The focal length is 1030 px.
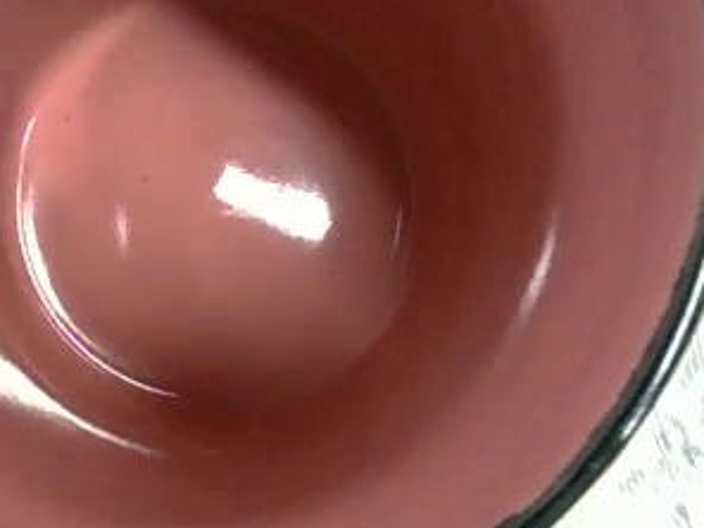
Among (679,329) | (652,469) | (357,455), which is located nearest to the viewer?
(679,329)

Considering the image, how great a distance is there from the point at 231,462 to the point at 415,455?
24 mm

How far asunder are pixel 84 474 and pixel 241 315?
0.094 feet

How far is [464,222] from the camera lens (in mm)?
115

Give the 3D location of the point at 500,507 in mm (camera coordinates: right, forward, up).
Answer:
(12, 85, -20)

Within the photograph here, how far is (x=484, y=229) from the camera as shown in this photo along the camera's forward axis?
0.364 feet

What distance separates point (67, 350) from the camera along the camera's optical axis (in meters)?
0.121

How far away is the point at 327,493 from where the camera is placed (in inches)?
4.05

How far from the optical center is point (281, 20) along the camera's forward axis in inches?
4.92

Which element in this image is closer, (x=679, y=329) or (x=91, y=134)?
(x=679, y=329)

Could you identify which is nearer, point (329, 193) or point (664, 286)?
point (664, 286)

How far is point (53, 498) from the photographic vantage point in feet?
0.333

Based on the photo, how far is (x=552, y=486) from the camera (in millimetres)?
83

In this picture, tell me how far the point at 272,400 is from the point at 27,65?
50 mm

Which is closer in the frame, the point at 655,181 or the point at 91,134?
the point at 655,181

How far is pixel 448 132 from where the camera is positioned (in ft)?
0.380

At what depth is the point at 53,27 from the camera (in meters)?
0.121

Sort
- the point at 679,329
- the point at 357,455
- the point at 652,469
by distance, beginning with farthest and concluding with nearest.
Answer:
the point at 652,469 → the point at 357,455 → the point at 679,329

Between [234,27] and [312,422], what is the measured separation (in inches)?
1.90

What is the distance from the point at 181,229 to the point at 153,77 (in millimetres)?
19

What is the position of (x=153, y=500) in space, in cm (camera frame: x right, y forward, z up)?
(-2.1, 10.6, -2.5)

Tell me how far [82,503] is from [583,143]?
0.197 ft

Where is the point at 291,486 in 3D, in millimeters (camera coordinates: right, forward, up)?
(-7, 107, -24)
